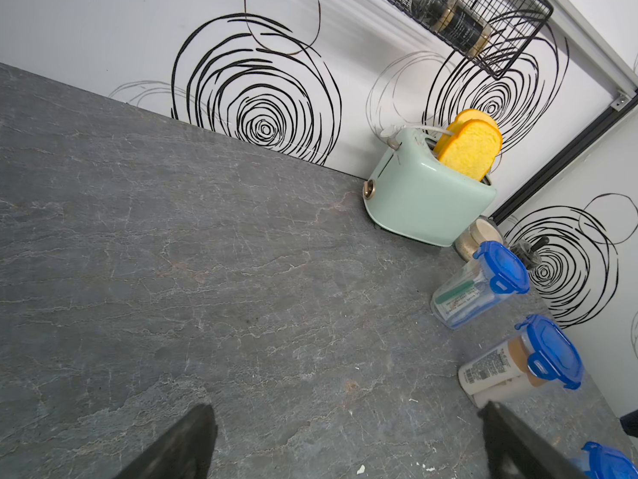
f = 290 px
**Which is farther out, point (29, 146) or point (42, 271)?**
point (29, 146)

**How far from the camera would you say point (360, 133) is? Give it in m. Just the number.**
0.645

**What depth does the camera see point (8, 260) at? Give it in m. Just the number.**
0.308

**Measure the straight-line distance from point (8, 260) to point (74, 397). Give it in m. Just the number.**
0.148

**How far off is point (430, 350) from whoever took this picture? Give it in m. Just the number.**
0.448

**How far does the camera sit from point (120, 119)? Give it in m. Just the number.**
0.481

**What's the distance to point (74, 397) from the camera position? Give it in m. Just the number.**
0.262

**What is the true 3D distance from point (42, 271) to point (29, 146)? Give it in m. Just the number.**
0.178

